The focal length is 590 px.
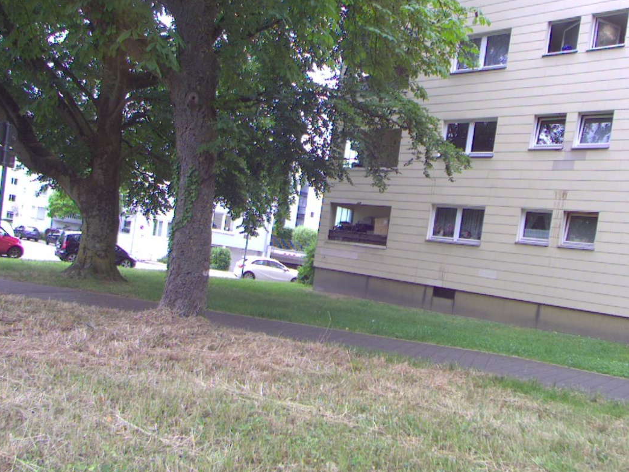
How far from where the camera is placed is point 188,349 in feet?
21.4

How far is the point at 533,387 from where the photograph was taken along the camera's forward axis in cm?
690

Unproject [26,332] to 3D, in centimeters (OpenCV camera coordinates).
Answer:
(-323, 104, 666)

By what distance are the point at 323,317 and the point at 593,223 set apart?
8.30 m

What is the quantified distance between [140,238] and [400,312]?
105 feet

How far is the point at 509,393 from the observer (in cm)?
642

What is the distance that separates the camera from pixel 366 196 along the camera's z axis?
21.3 metres

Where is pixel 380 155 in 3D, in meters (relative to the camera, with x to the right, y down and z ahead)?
(1.57, -1.82, 14.19)

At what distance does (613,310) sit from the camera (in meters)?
15.2

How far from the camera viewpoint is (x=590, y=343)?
540 inches

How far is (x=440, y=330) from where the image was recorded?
512 inches

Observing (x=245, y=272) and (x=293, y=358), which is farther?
(x=245, y=272)

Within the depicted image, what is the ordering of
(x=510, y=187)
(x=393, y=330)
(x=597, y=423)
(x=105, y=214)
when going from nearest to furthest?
(x=597, y=423) → (x=393, y=330) → (x=105, y=214) → (x=510, y=187)

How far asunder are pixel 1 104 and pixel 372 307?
35.9ft

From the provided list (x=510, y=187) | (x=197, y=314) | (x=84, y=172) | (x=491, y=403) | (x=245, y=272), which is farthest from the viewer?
(x=245, y=272)

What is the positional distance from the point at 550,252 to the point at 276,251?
111ft

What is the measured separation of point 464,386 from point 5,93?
14193 millimetres

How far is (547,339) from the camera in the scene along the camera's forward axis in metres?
14.1

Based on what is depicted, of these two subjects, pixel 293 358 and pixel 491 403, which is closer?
pixel 491 403

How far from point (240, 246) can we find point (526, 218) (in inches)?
1300

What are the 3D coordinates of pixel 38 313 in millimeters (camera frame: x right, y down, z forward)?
(-3765, 1023, 8125)

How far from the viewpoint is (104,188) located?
1578 cm
